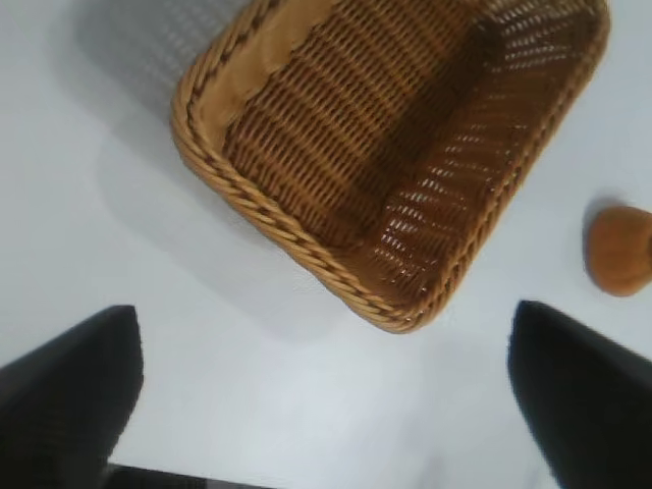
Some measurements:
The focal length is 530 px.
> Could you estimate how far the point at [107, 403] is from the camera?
106 mm.
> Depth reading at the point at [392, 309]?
295 mm.
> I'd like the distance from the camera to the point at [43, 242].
297 mm.
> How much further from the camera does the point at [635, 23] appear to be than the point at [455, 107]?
114 mm.
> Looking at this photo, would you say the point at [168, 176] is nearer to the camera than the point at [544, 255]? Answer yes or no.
Yes.
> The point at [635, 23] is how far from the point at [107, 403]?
587 mm.
